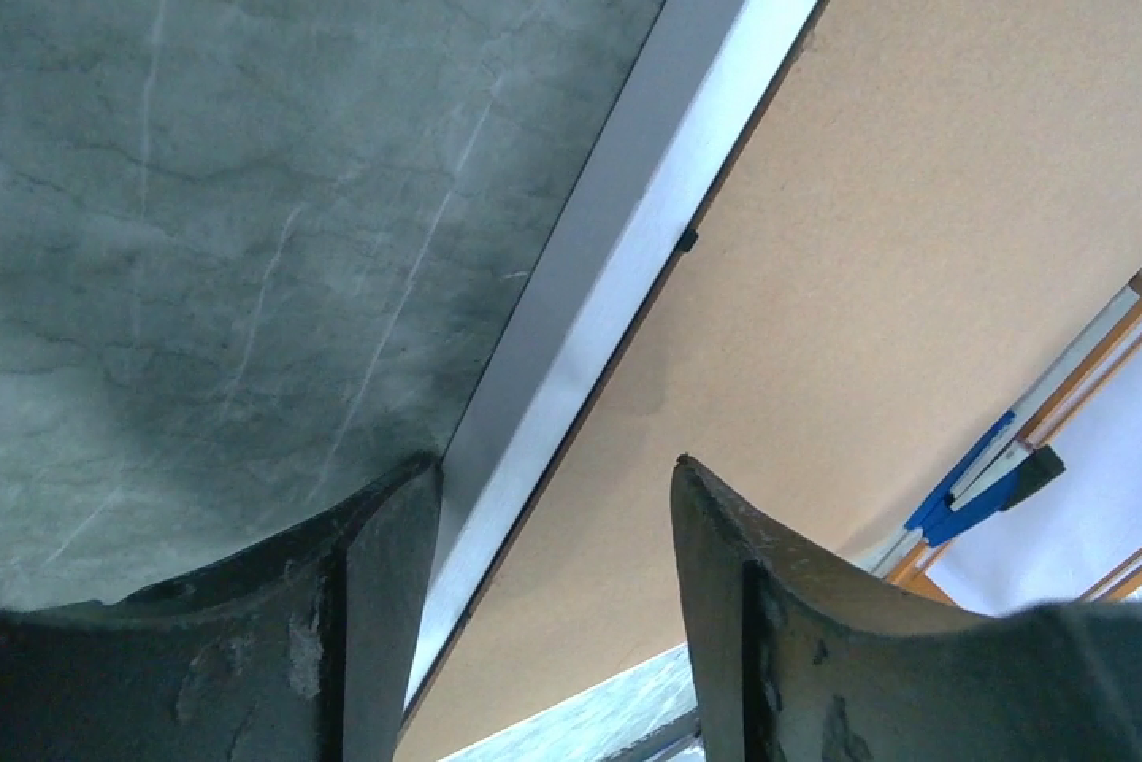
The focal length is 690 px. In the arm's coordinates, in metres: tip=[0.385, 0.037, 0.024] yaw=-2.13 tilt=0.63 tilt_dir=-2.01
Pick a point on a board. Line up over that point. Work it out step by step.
Board: pixel (942, 238)
Going straight down, the gripper lands at: (542, 453)
Error right in the image ≈ 0.157 m
Error up in the image ≈ -0.007 m (measured parallel to the ground, though from here the point appears above the landing spot)
Image right, in the arm's axes = (cos(yaw), sin(yaw)) = (cos(-2.13), sin(-2.13)) = (-0.531, -0.848)
Image up, in the arm's axes = (-sin(yaw), cos(yaw)) = (0.848, -0.531)
Move = error right × image right + error up × image up = 0.157 × (-0.531, -0.848) + (-0.007) × (0.848, -0.531) = (-0.089, -0.129) m
Target = tip + move = (0.385, 0.037) + (-0.089, -0.129) = (0.296, -0.092) m
Distance to move = √((-0.089)² + (-0.129)²) = 0.157 m
Already lined up (within 0.02 m)? 0.157 ≥ 0.02, so no
